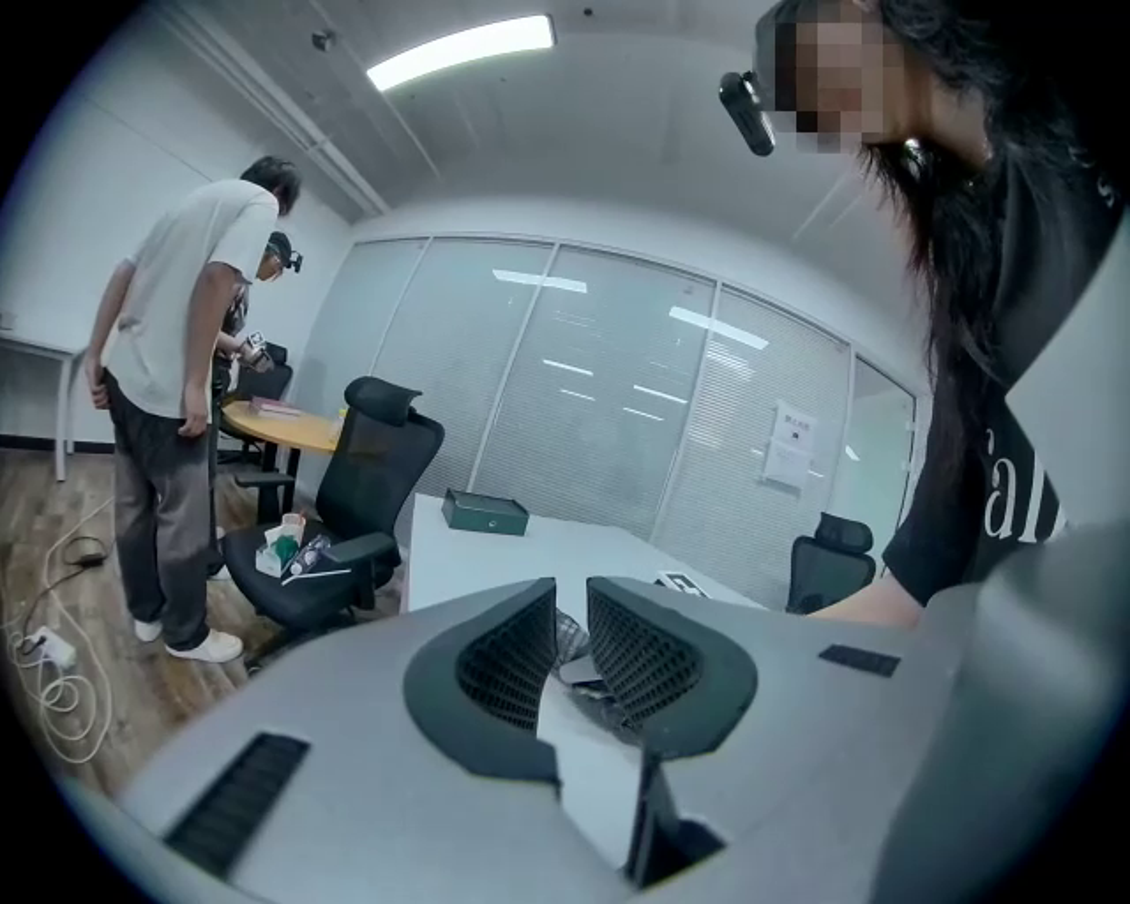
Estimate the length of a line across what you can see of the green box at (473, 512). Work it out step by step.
Actual span ≈ 24.0 cm
Opposite edges: (444, 507), (526, 522)
Span in pixels = sqrt((526 - 444)^2 + (522 - 507)^2) = 83 px
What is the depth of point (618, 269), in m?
1.439
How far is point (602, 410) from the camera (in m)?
1.415
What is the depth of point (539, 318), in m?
1.479
